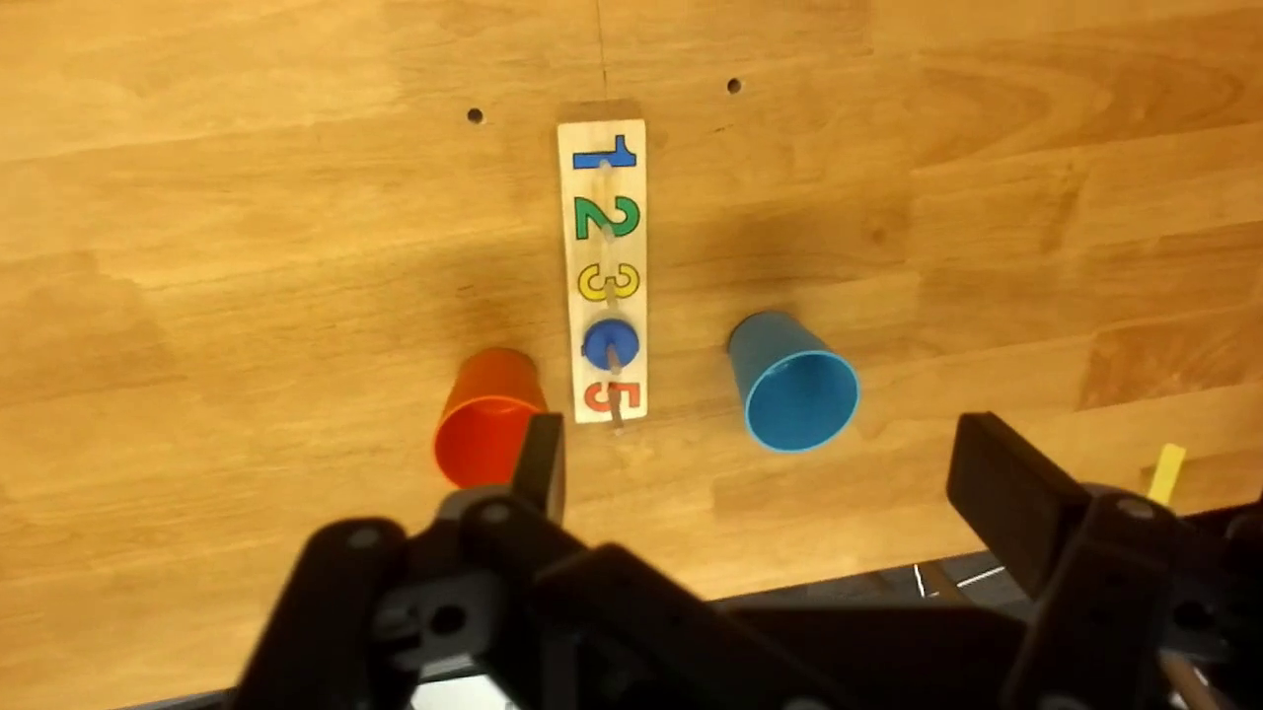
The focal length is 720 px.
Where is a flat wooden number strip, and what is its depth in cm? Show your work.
Position in the image: (607, 266)
Edges: (601, 121), (617, 422)
Span in the image = sqrt((617 - 601)**2 + (422 - 121)**2) = 301 px
Actual span ~ 21.0 cm
Distance from the camera = focal length * actual span / span in the image = 720 * 21.0 / 301 = 50.2 cm
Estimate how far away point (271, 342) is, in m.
0.493
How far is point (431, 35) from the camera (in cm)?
41.7
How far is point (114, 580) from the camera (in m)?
0.568
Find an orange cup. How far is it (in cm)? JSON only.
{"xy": [489, 423], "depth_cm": 53.0}
